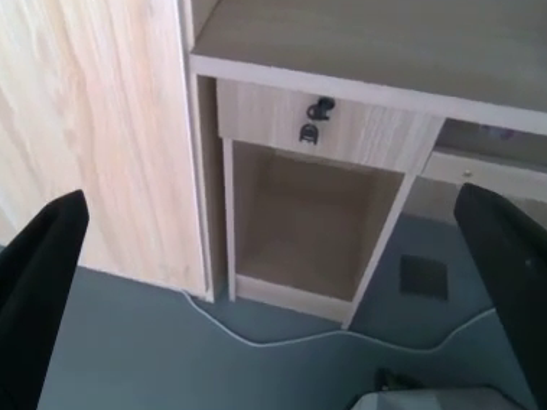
the cabinet at [54, 85] camera distance:
0.65 m.
distance from camera to the grey floor at [124, 389]:
0.97 m.
depth of point [299, 140]:
0.64 m.
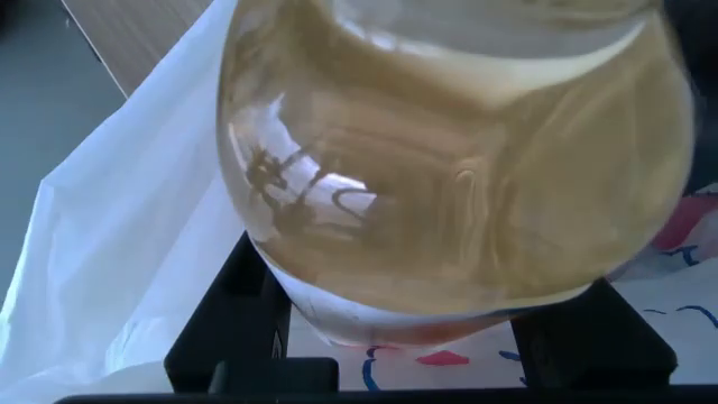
point [22, 103] camera distance:
1.08 m.
distance from camera to point [46, 148]:
1.01 m.
depth of point [29, 173]:
0.98 m.
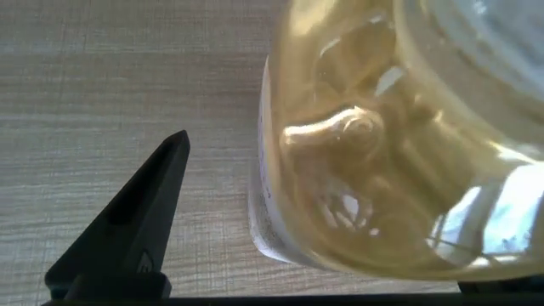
point [41, 130] camera distance:
0.17 m.
distance from camera to point [199, 138]:
0.17 m.
depth of point [219, 145]:
0.17 m.
